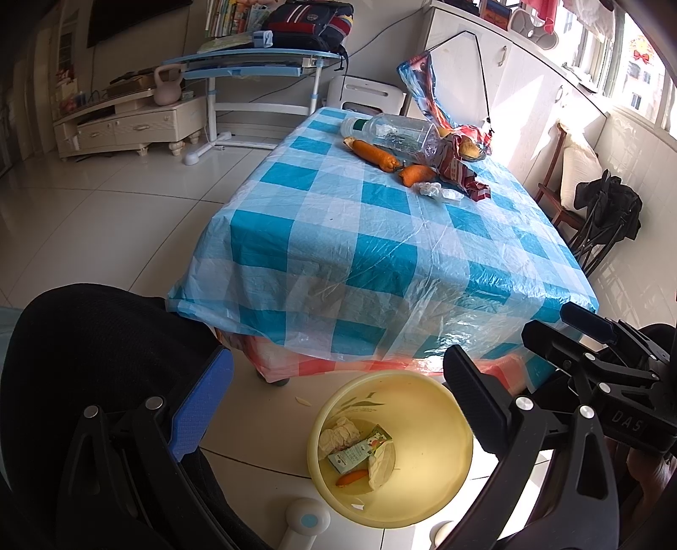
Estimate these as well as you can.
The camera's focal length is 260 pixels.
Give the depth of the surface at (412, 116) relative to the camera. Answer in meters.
1.047 m.
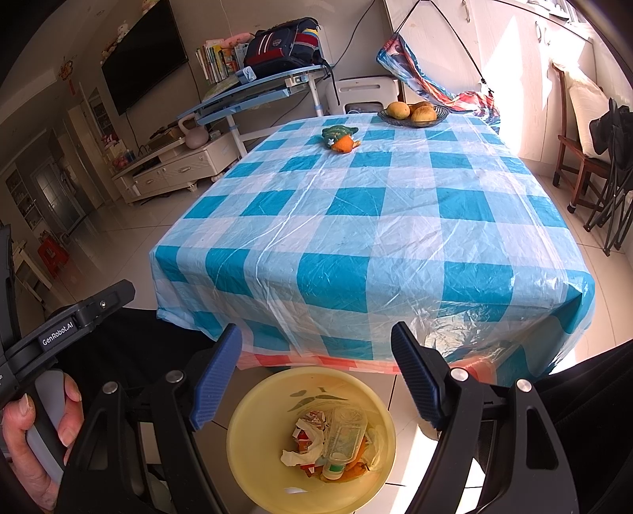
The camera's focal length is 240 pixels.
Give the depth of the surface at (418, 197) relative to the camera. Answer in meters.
0.221 m.
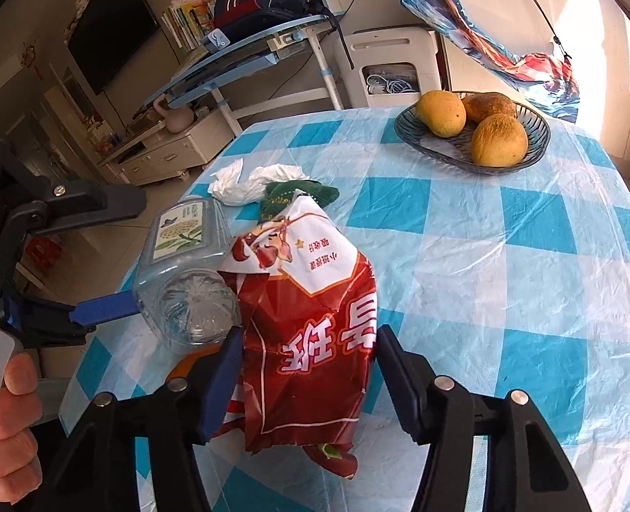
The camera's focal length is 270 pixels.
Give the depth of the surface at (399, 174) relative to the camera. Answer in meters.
0.202 m.
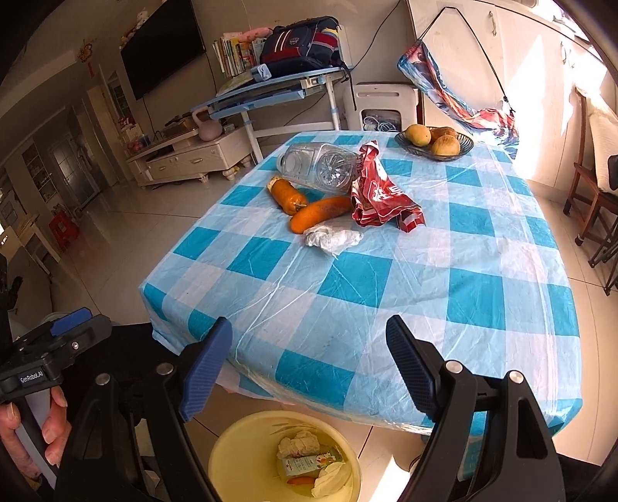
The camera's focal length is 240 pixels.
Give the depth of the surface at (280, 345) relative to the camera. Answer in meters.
0.172 m.
